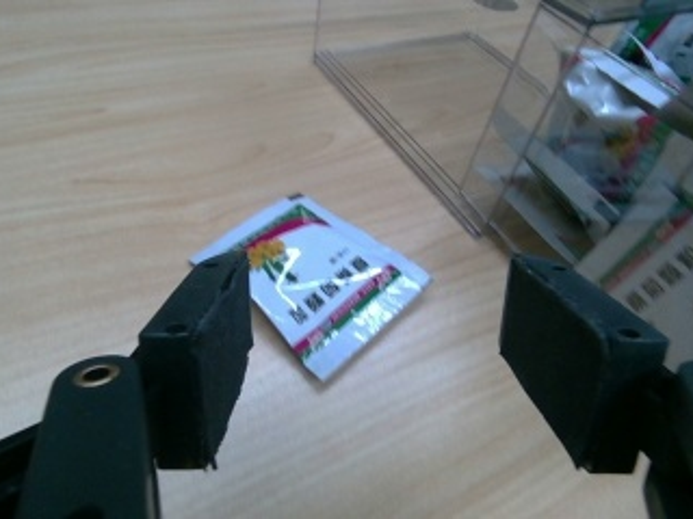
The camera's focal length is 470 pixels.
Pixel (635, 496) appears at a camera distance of 17.0 cm.
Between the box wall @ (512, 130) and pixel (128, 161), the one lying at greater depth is pixel (128, 161).
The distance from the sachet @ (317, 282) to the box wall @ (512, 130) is 10.5 cm.
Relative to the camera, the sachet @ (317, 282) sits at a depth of 19.7 cm.
